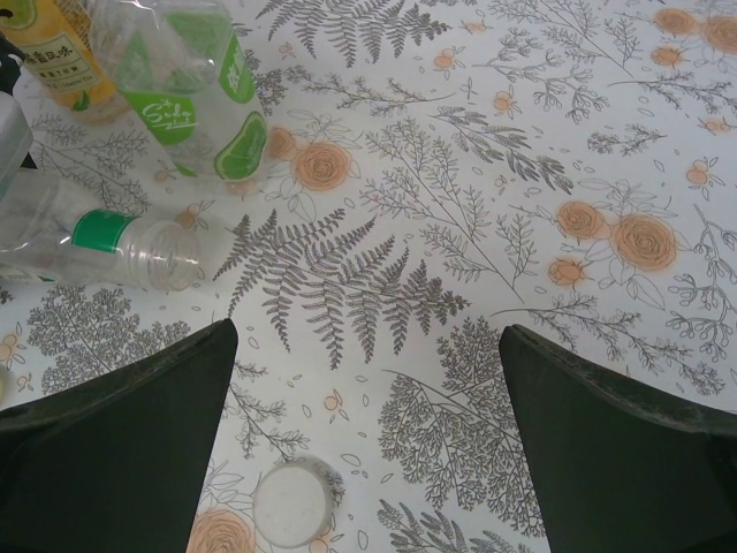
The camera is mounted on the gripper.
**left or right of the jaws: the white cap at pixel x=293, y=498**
It's left for the white cap at pixel x=293, y=498.

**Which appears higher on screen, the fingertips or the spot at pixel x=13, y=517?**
The fingertips are higher in the shot.

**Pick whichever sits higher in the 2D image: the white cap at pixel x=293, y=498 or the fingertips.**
In the 2D image, the fingertips appear higher than the white cap at pixel x=293, y=498.

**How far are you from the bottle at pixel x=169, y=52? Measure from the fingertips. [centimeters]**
Looks like 15.8 centimeters.

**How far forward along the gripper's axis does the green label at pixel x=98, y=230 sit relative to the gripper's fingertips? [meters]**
0.091 meters.

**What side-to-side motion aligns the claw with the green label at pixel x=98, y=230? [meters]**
About 0.145 meters left.

